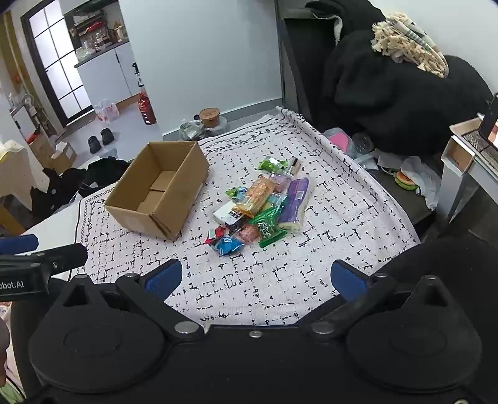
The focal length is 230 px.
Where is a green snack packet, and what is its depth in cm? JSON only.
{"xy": [280, 233], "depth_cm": 41.3}
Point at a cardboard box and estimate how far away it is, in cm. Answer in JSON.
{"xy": [170, 164], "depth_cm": 57.1}
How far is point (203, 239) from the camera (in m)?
0.45
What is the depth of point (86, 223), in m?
0.53
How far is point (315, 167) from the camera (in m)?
0.51
